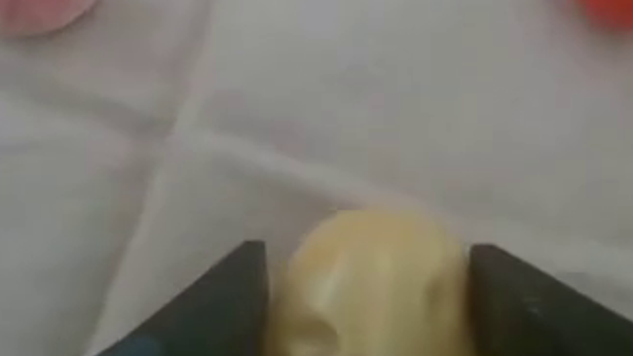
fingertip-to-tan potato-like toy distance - 2 cm.
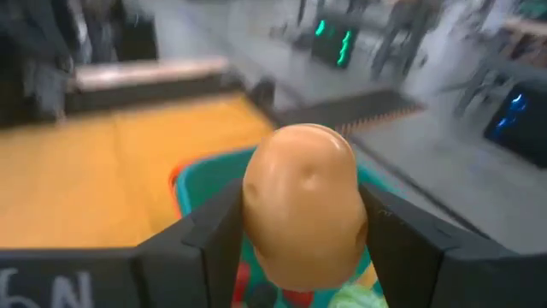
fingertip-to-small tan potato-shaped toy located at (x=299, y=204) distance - 2 cm.
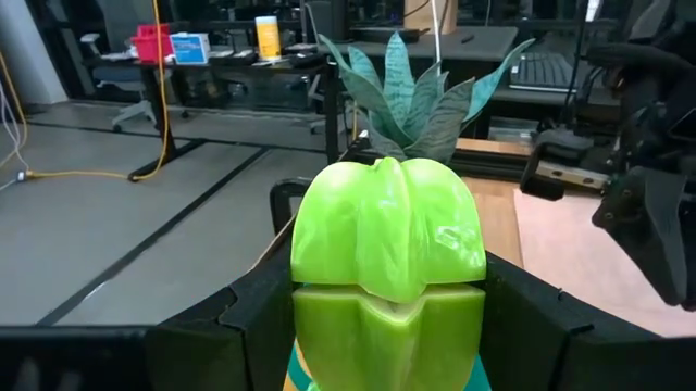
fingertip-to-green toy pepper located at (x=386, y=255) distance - 3 cm.
